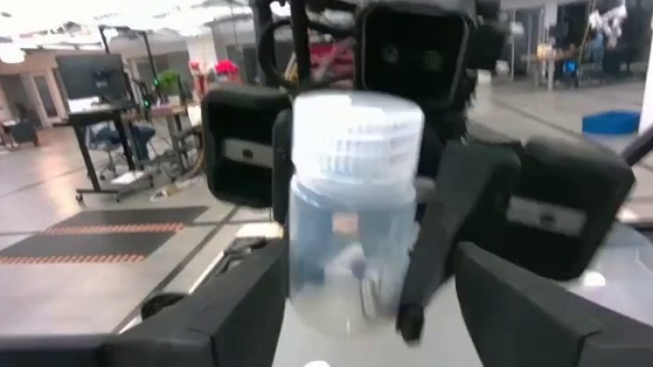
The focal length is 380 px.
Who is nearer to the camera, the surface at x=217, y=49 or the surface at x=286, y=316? The surface at x=286, y=316.
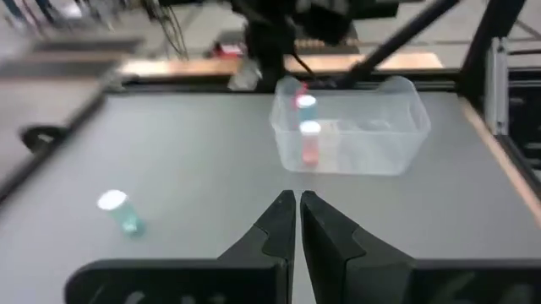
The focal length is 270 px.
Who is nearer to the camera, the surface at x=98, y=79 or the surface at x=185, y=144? The surface at x=185, y=144.
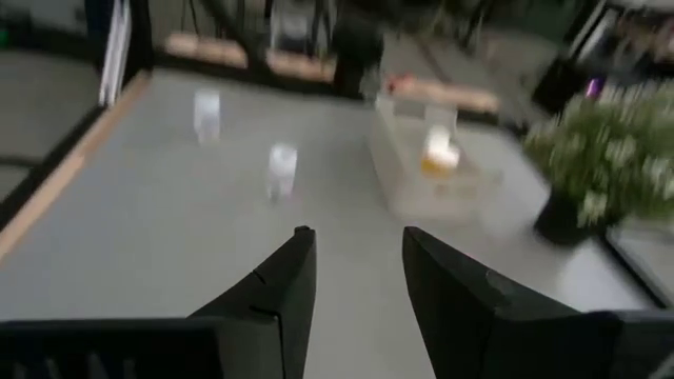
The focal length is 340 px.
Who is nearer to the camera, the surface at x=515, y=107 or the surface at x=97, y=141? The surface at x=97, y=141.
